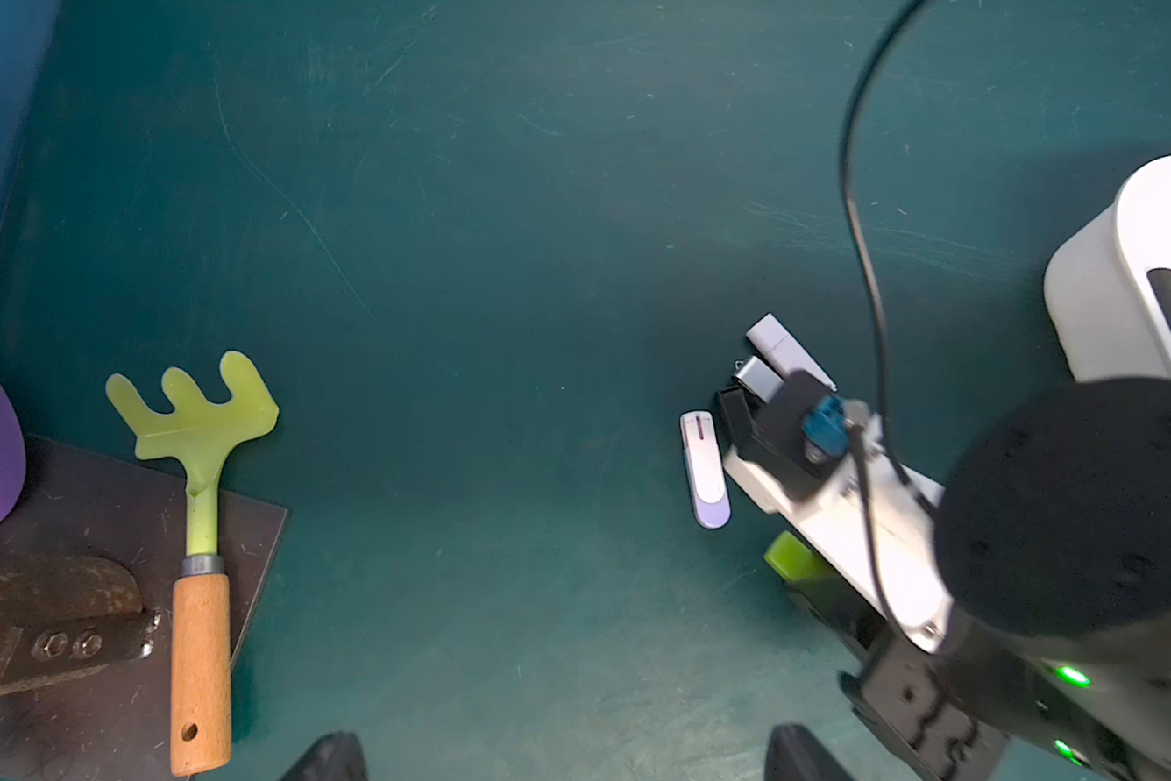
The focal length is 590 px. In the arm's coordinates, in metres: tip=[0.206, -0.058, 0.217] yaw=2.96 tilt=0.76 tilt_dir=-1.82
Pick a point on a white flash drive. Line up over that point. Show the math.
White flash drive: at (704, 464)
Going straight down, the gripper lands at: (548, 614)
Gap right in the image ≈ 0.081 m
Gap up in the image ≈ 0.069 m
Image right, in the arm's axes = (cos(yaw), sin(yaw)) = (cos(2.96), sin(2.96)) = (-0.984, 0.181)
Image up, in the arm's axes = (-sin(yaw), cos(yaw)) = (-0.181, -0.984)
Move = gap right · image right + gap up · image up = 0.081 · (-0.984, 0.181) + 0.069 · (-0.181, -0.984) = (-0.092, -0.053) m
Target = tip + move = (0.206, -0.058) + (-0.092, -0.053) = (0.114, -0.111) m
Distance to move = √((-0.092)² + (-0.053)²) = 0.106 m
Already lined up (within 0.02 m)? 0.106 ≥ 0.02, so no
